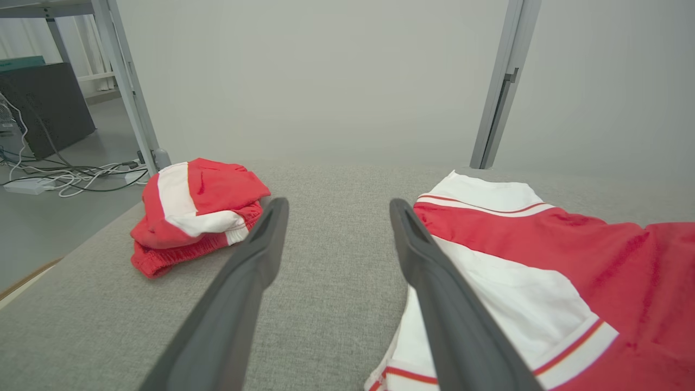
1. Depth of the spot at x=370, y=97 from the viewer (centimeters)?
69.0 centimeters
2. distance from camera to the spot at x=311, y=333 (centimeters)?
19.6 centimeters
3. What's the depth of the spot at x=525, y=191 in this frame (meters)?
0.344 meters
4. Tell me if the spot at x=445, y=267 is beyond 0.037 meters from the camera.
yes
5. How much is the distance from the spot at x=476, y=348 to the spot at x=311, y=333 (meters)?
0.168 meters
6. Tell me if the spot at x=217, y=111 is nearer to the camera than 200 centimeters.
yes
